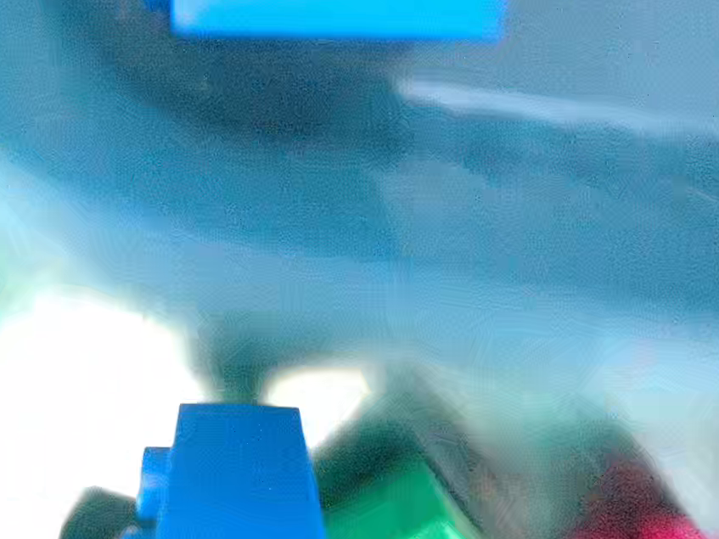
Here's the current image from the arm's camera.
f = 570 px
### Of pixel (328, 257) and pixel (275, 14), which has the smaller depth?
pixel (275, 14)

### Of pixel (129, 318) and pixel (664, 391), which has the smaller depth?
pixel (129, 318)

### the depth at pixel (298, 145)? Use cm.
10.7

### Depth to pixel (360, 418), please. Use cm.
12.5

### distance from camera to pixel (603, 176)? Use cm.
11.9

